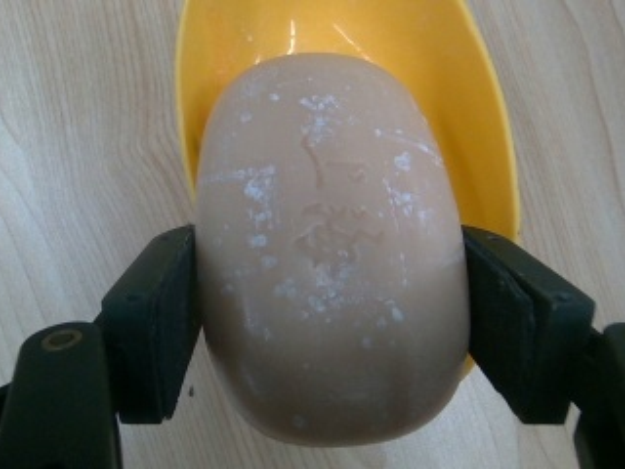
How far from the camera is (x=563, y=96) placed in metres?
0.152

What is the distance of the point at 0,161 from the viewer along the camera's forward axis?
154 mm

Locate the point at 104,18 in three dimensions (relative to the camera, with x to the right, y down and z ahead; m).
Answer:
(-0.079, -0.081, 0.155)

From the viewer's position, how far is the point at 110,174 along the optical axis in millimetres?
153

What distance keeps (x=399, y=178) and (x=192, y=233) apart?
43mm

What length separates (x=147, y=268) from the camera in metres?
0.074

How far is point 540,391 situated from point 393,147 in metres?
0.049

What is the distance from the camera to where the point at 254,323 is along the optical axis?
75 mm

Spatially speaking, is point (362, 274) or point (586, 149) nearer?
point (362, 274)

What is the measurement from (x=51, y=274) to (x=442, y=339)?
0.464 feet

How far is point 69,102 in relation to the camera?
15.4cm

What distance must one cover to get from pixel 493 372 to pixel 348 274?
3.4 cm

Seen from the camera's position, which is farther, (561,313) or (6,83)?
(6,83)

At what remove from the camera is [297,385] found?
0.074m

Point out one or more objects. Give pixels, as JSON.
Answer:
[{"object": "yellow soap dish", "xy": [395, 42]}]

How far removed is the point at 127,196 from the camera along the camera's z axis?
15.2cm

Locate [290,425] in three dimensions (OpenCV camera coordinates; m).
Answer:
(-0.004, 0.035, 0.077)
